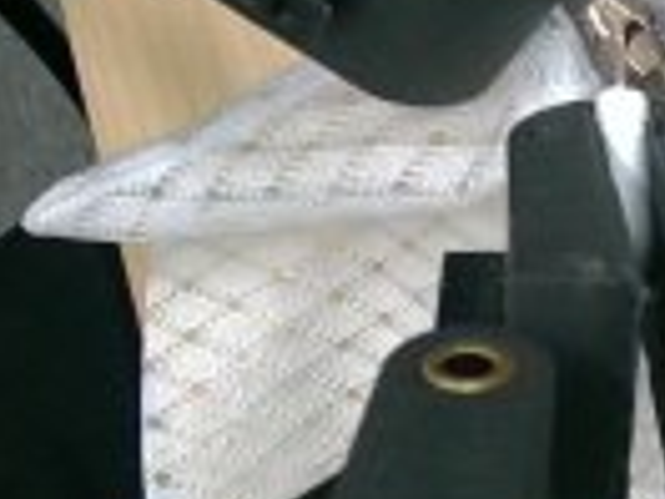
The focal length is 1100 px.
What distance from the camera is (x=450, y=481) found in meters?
0.060

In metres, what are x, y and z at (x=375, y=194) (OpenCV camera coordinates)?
(0.006, -0.007, 0.142)

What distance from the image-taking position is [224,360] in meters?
0.176

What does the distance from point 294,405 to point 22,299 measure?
17.0 cm

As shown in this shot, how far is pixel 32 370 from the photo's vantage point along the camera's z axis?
312 millimetres

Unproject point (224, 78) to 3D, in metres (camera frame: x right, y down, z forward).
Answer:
(-0.022, -0.037, 0.238)

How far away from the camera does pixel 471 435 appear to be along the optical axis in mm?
64

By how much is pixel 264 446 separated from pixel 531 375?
11.6 cm

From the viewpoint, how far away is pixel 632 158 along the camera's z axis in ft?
0.302

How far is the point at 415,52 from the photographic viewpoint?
114mm

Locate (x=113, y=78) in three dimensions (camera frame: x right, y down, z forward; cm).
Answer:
(-4.7, -3.9, 25.3)

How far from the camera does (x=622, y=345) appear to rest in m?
0.073

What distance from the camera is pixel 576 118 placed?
0.099m

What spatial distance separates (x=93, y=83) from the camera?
0.834ft
